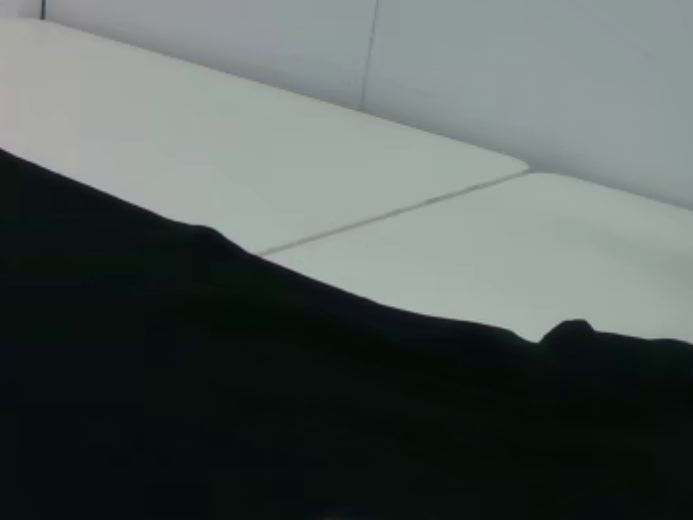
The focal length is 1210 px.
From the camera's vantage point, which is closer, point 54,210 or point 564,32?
point 54,210

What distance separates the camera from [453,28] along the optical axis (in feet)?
3.164

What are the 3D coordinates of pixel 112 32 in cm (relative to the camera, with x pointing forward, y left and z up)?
(114.7, 22.1, 21.5)

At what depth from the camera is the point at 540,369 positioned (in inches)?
21.33

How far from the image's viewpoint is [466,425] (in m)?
0.485

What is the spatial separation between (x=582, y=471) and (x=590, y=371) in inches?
3.63

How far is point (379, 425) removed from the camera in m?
0.474

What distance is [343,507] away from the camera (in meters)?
0.416

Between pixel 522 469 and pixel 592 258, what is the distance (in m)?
0.307

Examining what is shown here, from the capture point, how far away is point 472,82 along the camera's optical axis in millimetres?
966

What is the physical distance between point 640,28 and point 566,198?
13.9 centimetres

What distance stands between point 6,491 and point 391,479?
0.427 ft

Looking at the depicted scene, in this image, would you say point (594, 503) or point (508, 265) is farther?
point (508, 265)

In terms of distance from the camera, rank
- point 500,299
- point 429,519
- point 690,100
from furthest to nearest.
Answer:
1. point 690,100
2. point 500,299
3. point 429,519

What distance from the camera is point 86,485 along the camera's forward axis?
40.7 cm

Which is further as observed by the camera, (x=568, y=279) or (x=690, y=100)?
(x=690, y=100)

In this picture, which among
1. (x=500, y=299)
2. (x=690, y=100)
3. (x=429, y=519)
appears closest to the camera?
(x=429, y=519)

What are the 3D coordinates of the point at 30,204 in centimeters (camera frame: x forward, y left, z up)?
(66.0, 16.9, 3.0)

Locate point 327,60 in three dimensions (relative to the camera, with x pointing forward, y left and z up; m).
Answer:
(1.031, 0.016, 0.171)

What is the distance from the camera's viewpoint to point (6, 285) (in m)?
0.554

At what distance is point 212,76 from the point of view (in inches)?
41.84

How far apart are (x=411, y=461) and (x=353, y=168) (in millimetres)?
424

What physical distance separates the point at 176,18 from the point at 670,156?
47.1 centimetres
